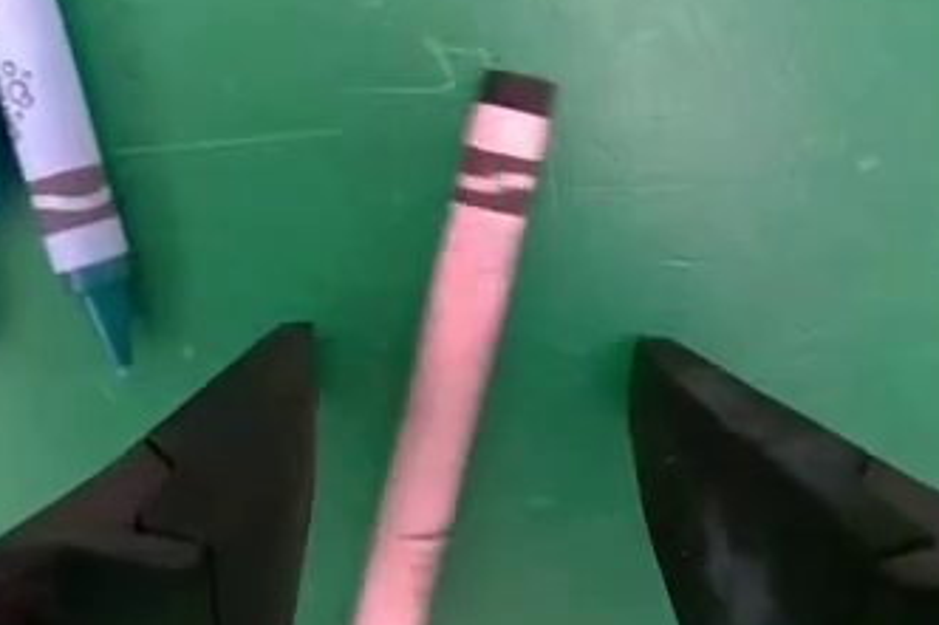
**what's the in-plane offset to the pale crayon from the tool tip's line
Give it in meters.**
Left by 0.005 m, up by 0.006 m

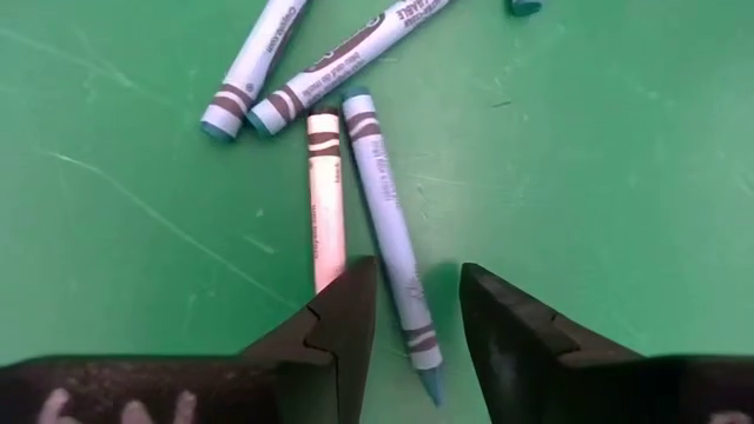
**what's the in-plane offset to the pale pink crayon at pixel 324,197 from the tool tip's line
A. right by 0.025 m, up by 0.023 m B. left by 0.025 m, up by 0.023 m C. left by 0.025 m, down by 0.023 m D. right by 0.025 m, down by 0.023 m**
B

